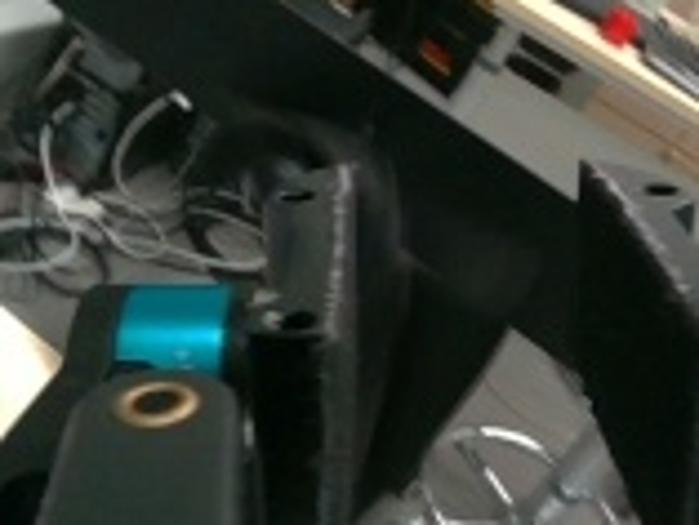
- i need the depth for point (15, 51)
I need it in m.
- 1.54 m
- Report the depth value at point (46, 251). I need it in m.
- 1.38 m
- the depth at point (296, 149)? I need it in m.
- 0.16 m
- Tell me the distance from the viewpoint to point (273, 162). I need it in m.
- 0.16 m
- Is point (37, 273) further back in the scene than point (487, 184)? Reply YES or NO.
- YES
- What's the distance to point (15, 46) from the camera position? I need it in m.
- 1.54 m
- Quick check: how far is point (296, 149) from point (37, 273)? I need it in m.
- 1.28 m
